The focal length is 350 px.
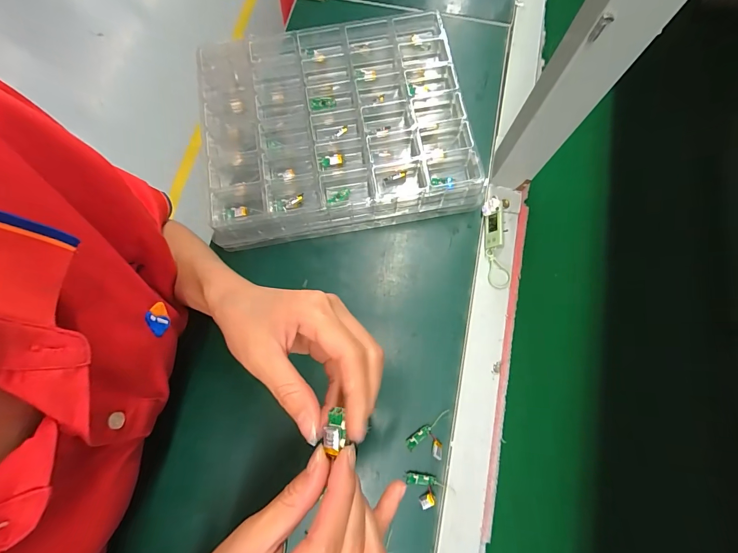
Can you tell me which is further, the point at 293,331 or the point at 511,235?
the point at 511,235

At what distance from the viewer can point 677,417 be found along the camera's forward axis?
2.492 ft

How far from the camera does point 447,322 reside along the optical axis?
381mm

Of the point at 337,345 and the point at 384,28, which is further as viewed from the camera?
the point at 384,28

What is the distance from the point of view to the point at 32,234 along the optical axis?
0.194 meters

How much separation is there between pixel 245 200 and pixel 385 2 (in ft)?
1.150

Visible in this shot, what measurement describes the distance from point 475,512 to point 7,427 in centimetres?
35.7

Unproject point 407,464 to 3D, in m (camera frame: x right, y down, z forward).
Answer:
(0.038, 0.183, 0.344)

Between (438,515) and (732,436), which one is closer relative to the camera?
(438,515)

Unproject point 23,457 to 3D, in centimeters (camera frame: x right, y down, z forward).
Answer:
(-18.1, 9.5, 19.1)

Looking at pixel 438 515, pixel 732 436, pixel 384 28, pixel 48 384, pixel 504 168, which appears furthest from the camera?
pixel 732 436

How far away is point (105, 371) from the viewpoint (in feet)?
0.822

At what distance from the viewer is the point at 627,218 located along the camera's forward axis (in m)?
0.831

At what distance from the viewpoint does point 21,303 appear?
0.189 m

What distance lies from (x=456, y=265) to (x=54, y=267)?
33.7cm

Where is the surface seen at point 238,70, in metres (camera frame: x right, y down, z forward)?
(-0.156, -0.247, 0.427)

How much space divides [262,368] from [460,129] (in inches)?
13.20

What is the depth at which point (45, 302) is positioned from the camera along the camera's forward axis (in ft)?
0.649

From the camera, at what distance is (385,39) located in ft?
1.439

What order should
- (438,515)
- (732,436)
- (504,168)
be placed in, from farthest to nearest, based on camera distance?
1. (732,436)
2. (504,168)
3. (438,515)

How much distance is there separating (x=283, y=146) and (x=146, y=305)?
233mm

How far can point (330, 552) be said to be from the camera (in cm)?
16.8

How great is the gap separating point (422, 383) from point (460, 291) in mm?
107
